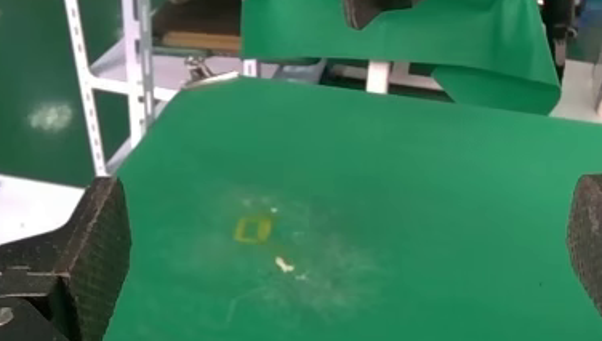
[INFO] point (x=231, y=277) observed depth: 24.3 inches
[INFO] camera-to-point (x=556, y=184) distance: 30.0 inches
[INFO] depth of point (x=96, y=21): 112.4 inches
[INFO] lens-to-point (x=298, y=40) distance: 59.8 inches
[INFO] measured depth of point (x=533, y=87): 58.3 inches
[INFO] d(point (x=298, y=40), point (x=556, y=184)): 34.0 inches
